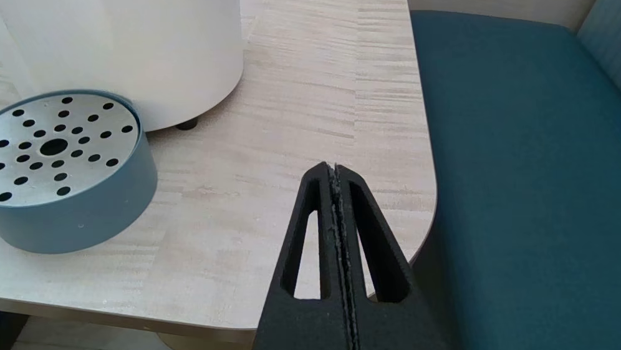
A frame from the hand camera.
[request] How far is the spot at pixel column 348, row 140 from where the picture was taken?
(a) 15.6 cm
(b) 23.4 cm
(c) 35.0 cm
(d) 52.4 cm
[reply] c
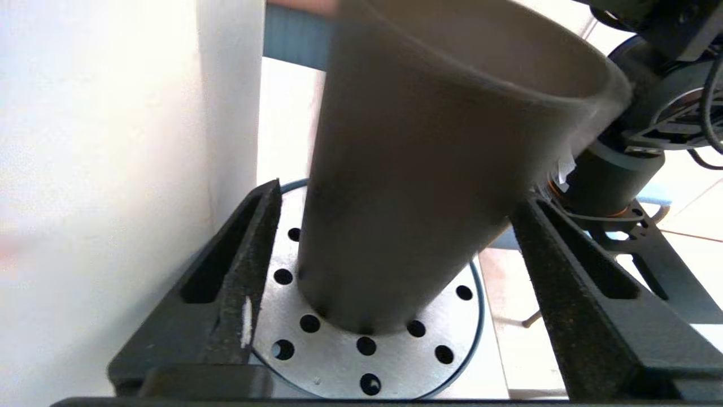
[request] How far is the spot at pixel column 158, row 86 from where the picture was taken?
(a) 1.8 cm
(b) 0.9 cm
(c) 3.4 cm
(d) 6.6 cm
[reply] d
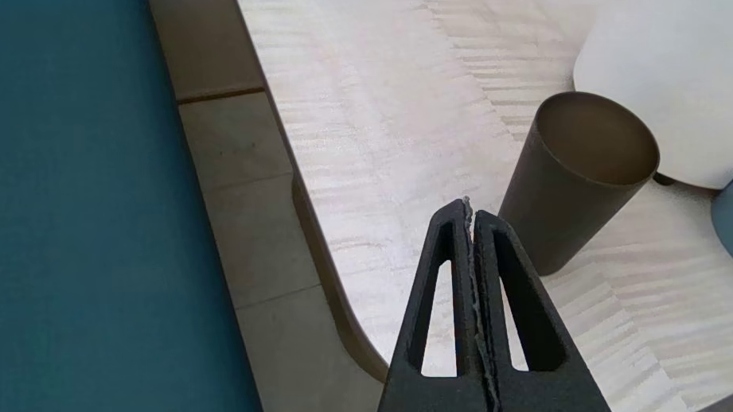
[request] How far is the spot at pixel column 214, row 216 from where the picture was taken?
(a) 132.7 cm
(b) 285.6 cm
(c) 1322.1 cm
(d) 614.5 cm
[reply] a
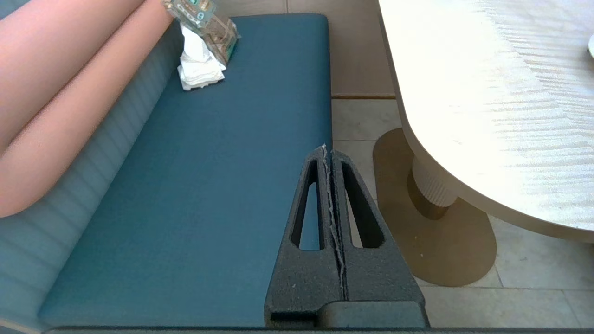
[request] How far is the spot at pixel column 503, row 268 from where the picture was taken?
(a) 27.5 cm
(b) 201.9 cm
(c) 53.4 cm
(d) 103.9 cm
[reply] d
